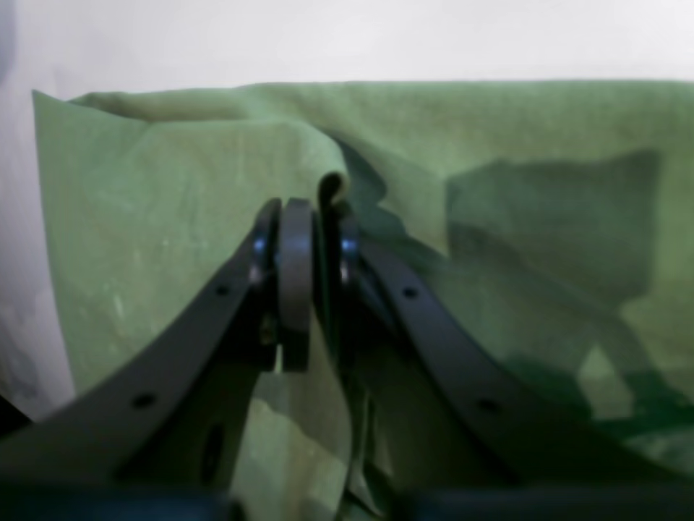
the spot at <644, 160> observed depth - 95 mm.
measured depth of the spot at <232, 189> - 142 mm.
measured distance the spot at <232, 189> to the spot at <32, 104> - 173 mm.
